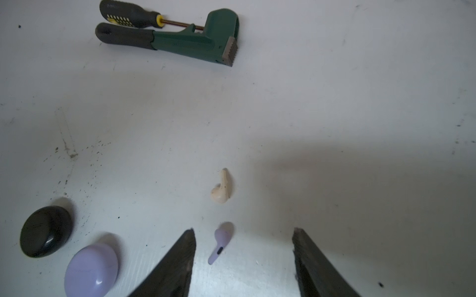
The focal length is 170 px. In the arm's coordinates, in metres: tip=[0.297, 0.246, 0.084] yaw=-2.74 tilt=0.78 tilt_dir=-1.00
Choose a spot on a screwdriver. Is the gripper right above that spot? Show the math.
Screwdriver: at (124, 13)
Where the gripper would land: (254, 224)
Gap right in the picture ≈ -0.180 m
Gap up in the picture ≈ 0.257 m
Picture right, in the arm's axes = (cos(yaw), sin(yaw)) = (cos(-2.74), sin(-2.74)) = (-0.920, -0.391)
Picture up, in the arm's axes = (-sin(yaw), cos(yaw)) = (0.391, -0.920)
Move = gap right × picture right + gap up × picture up = -0.180 × (-0.920, -0.391) + 0.257 × (0.391, -0.920) = (0.266, -0.166) m
Target = tip + move = (0.297, 0.246) + (0.266, -0.166) = (0.563, 0.080) m
Length of the move = √(0.266² + (-0.166)²) = 0.314 m
Lined up (within 0.02 m)? 0.314 ≥ 0.02, so no
